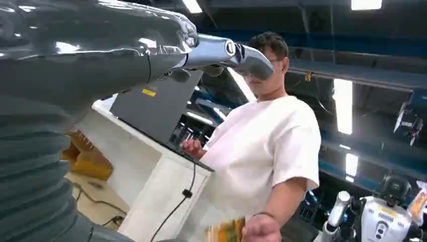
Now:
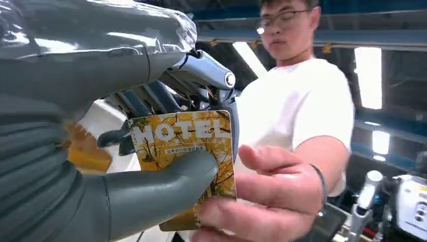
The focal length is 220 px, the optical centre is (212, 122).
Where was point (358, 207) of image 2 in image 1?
[328, 224]
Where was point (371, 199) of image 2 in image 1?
[339, 217]
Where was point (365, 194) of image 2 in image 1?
[334, 212]
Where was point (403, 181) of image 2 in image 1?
[367, 202]
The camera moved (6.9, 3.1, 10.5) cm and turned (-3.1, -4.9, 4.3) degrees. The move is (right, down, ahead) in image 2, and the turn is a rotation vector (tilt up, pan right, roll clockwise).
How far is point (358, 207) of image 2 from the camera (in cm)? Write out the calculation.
Same point in image 1: (328, 224)
Lens distortion: small
Corrected for the turn = (328, 224) rotated by (3.1, 4.9, -4.3) degrees = (357, 205)
Shift in y = 205 - 207 = -2 px, too small to triangulate
Estimated depth: about 154.8 cm
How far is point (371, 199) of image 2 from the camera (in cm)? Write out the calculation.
Same point in image 1: (339, 217)
Lens distortion: small
Corrected for the turn = (339, 217) rotated by (3.1, 4.9, -4.3) degrees = (369, 197)
Shift in x = 369 - 371 = -2 px, too small to triangulate
Estimated depth: about 152.8 cm
